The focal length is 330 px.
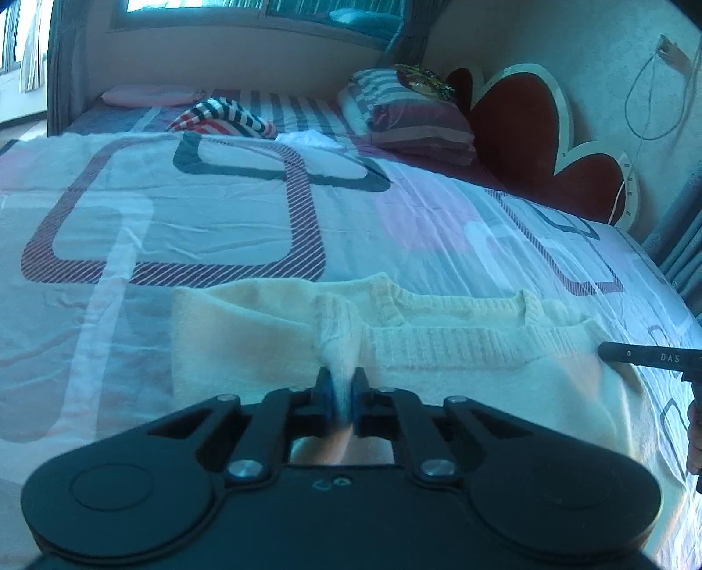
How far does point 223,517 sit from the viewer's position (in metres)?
0.045

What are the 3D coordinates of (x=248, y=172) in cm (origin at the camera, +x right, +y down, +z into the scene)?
(-10.0, -13.0, 31.3)

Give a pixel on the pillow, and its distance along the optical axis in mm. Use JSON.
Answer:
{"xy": [412, 114], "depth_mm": 1169}

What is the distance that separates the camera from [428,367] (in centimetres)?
18.9

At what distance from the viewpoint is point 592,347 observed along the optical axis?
0.249 meters

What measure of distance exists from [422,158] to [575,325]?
116.8 cm

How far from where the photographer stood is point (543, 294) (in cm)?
32.1

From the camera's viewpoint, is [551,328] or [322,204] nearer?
[551,328]

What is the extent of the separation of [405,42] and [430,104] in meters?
0.674

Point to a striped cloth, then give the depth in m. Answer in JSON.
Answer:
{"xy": [223, 116], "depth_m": 0.699}

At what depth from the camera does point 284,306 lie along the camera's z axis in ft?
0.644

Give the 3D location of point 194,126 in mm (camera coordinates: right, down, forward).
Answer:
(-377, -431, 681)

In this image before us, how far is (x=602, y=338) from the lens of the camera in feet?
0.859

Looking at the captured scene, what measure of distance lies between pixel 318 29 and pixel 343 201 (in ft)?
5.612

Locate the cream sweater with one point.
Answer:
(438, 394)

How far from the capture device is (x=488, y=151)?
1.390 metres

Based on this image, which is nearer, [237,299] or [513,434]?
[513,434]

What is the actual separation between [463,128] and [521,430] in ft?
4.760

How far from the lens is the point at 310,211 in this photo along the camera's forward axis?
0.295m

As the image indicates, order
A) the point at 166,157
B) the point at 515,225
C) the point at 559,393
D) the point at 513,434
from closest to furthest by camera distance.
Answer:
the point at 513,434
the point at 559,393
the point at 166,157
the point at 515,225
